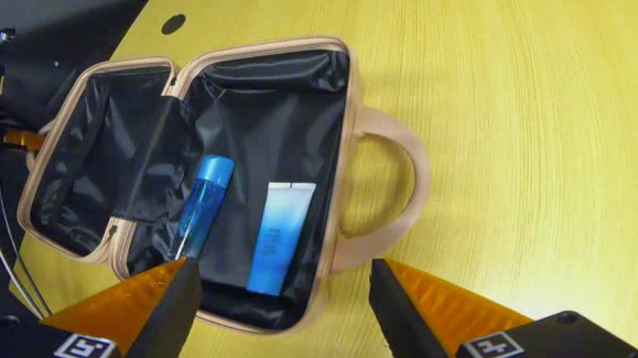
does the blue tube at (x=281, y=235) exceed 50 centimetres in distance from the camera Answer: no
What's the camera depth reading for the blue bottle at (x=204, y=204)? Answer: 36.8 centimetres
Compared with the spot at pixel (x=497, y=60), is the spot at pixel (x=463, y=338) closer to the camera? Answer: yes
